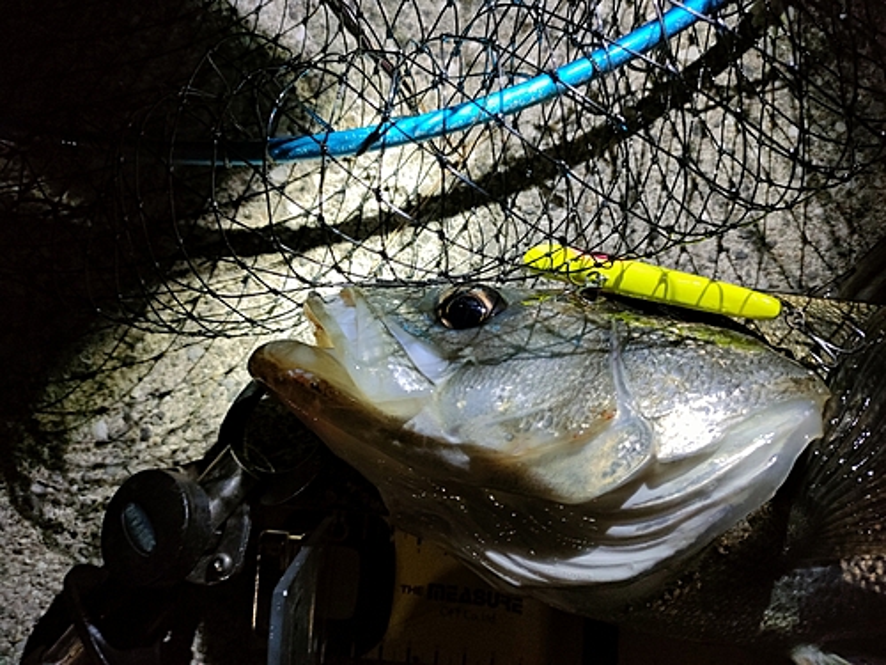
Longest side of the yellow fishing lure at [651, 282] — how long? Answer in a sentence.
Tip to tip, the yellow fishing lure at [651, 282] measures about 4 inches.
Depth estimate for the yellow fishing lure at [651, 282], please. Answer in a sentence.
The depth of the yellow fishing lure at [651, 282] is 16 inches.
